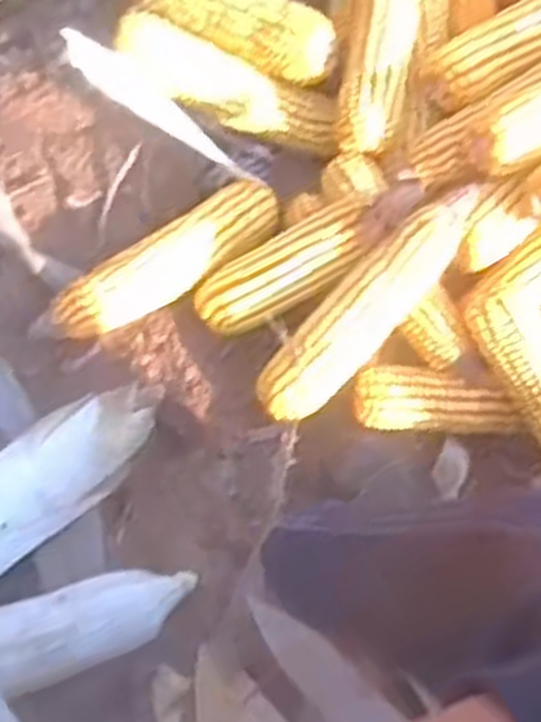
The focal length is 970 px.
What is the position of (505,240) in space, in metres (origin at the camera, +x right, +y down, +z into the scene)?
(0.188, -0.095, 0.785)

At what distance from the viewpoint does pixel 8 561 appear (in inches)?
27.56

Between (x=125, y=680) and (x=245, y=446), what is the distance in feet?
0.69

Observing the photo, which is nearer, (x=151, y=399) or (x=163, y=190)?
(x=151, y=399)

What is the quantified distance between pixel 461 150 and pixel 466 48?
0.10 metres

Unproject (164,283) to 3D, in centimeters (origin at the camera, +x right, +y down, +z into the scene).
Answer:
(-8.3, -6.0, 78.3)

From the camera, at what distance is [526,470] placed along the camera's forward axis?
824 millimetres

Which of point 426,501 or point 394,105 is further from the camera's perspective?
point 394,105

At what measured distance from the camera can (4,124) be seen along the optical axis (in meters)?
0.85

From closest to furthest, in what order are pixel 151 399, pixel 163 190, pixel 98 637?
pixel 98 637, pixel 151 399, pixel 163 190

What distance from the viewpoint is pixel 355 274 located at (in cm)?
75.3

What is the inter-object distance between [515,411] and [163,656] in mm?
338

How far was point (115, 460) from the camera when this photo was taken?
28.68 inches

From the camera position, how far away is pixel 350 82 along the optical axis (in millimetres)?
824

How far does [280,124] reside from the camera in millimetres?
858

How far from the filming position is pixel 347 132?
830 millimetres

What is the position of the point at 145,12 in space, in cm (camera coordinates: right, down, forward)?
(-10.6, -29.4, 86.8)

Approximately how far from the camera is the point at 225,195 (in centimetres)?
82.9

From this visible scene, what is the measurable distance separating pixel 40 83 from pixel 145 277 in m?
0.21

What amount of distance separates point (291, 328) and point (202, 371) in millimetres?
102

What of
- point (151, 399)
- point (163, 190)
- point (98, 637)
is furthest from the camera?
point (163, 190)

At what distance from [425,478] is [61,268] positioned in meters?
0.34
